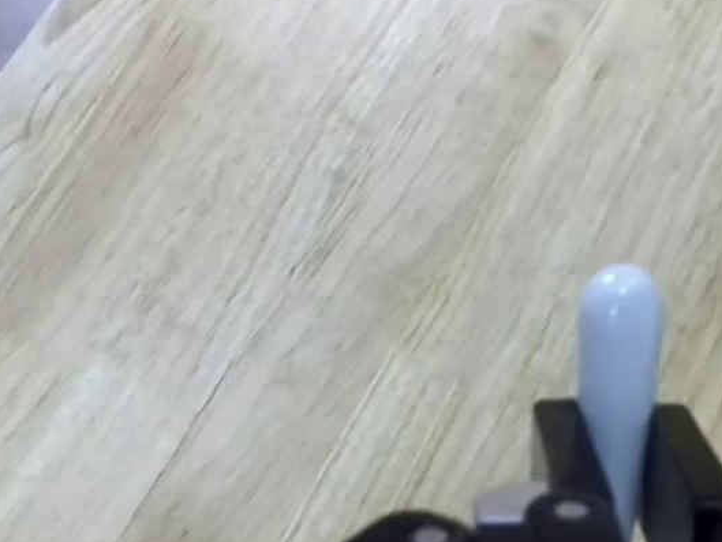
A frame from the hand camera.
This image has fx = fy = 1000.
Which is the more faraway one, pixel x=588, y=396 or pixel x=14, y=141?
Pixel x=14, y=141.

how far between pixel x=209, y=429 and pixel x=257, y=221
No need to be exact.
9 centimeters.

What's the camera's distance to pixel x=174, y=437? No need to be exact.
39 centimeters.

